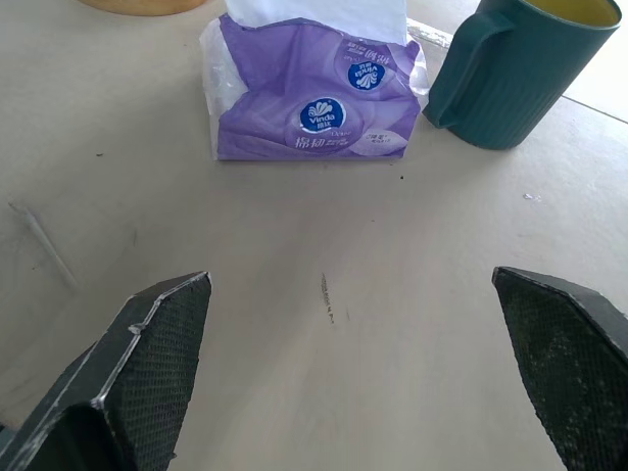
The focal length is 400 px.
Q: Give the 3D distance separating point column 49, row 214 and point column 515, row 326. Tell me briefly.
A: Best guess: 0.21m.
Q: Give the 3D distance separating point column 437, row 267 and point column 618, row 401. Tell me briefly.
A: Best guess: 0.16m.
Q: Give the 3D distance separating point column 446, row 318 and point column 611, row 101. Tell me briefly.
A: Best guess: 0.29m.
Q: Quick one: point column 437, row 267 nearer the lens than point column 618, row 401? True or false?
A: False
